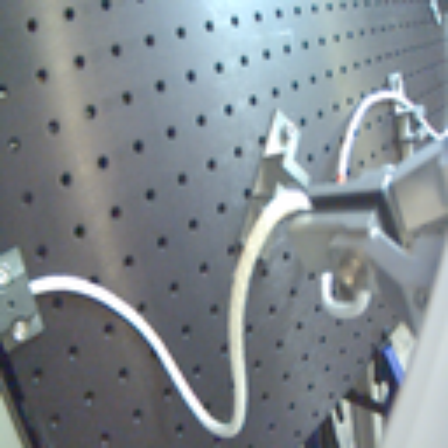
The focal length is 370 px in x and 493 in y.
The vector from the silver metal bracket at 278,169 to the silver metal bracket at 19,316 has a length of 7.5 inches.
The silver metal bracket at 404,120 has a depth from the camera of 16.0 inches.
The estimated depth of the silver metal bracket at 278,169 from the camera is 10.6 inches.
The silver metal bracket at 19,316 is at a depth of 7.1 inches.
